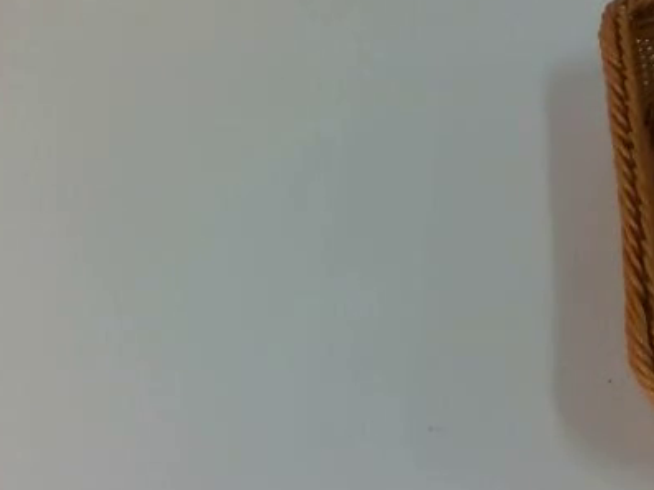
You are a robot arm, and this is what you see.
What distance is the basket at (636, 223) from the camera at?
I'd estimate 45.2 centimetres.
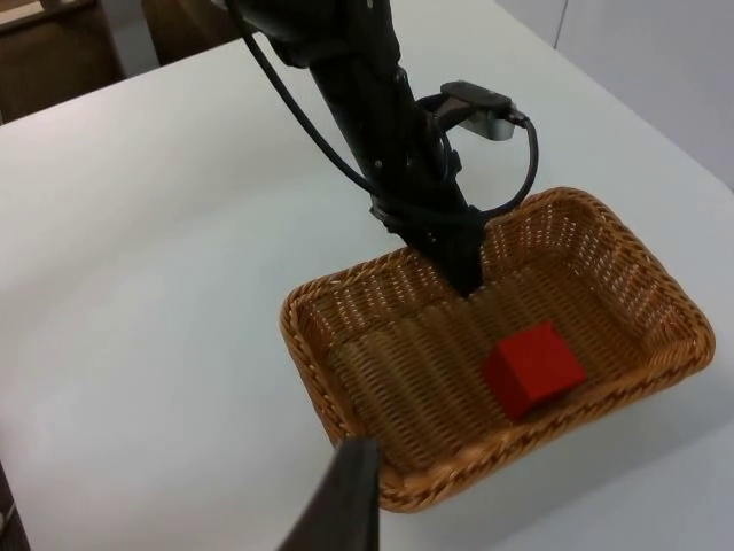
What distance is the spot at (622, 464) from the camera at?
I'd estimate 53.3 centimetres.
